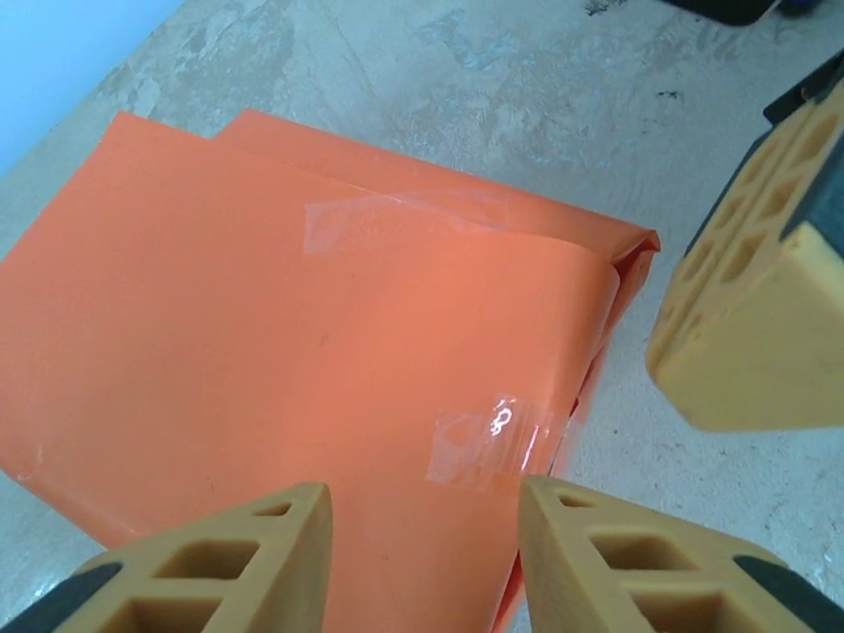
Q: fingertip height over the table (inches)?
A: 4.4 inches
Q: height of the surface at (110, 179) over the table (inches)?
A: 3.0 inches
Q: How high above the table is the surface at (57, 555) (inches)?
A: 0.0 inches
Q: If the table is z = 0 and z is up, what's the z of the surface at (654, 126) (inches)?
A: 0.0 inches
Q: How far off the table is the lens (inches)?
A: 8.2 inches
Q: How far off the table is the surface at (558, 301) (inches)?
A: 2.8 inches
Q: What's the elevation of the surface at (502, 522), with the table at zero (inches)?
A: 2.9 inches
